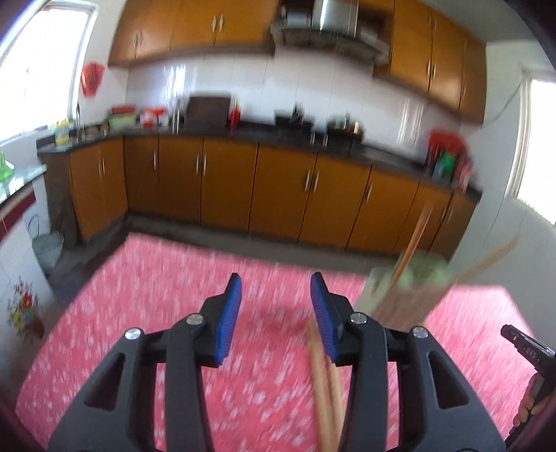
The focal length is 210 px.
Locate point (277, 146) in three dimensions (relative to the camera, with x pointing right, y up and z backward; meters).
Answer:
(0.004, 0.496, -1.252)

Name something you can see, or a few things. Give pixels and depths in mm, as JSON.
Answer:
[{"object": "pale green utensil holder", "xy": [407, 292], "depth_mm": 210}, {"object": "red floral tablecloth", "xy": [156, 295], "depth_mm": 296}, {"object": "dark cluttered counter", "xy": [278, 132], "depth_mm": 1521}]

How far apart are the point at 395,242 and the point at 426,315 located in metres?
1.43

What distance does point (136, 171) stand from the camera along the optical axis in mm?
1394

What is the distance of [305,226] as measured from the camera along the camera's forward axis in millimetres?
1496

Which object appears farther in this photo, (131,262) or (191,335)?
(131,262)

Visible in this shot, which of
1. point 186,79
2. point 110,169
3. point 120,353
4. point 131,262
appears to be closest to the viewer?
point 120,353

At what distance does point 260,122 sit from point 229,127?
0.27 m

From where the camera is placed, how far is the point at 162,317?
0.26m

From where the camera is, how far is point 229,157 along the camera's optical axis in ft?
4.28

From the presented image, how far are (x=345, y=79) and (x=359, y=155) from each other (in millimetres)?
778

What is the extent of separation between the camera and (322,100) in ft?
5.07

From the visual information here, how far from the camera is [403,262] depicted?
181 mm

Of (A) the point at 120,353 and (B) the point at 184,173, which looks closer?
(A) the point at 120,353

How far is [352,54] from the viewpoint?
1177 mm

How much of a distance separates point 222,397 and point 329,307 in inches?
8.29

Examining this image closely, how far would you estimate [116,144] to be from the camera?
48.16 inches

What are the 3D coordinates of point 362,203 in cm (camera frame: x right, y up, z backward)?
(58.3, 16.1, -137.3)
